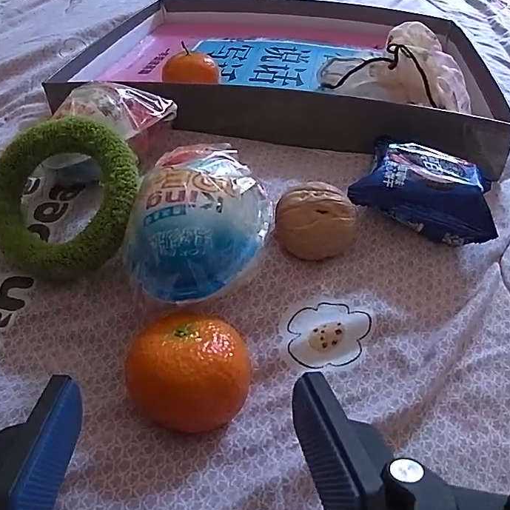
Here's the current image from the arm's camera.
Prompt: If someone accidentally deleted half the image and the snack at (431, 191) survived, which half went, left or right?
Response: Left.

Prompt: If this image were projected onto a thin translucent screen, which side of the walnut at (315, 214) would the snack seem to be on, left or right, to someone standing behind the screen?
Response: Left.

